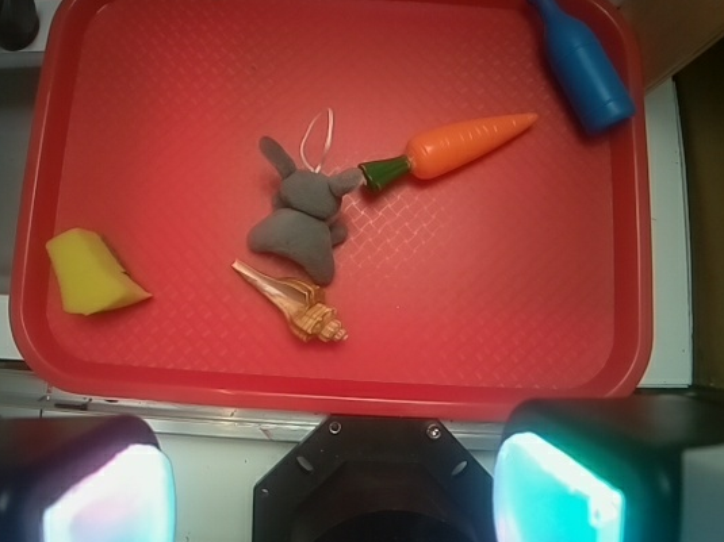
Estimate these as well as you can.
depth to pixel (639,111): 30.6 centimetres
depth to pixel (393,110): 31.4 centimetres
pixel (707,237) z distance from camera: 30.7 centimetres
distance from camera to pixel (370,435): 27.6 centimetres
pixel (64,185) observed depth: 29.1 centimetres
pixel (27,69) range from camera: 30.2 centimetres
d(pixel (639,111), pixel (0,122)): 45.7 centimetres
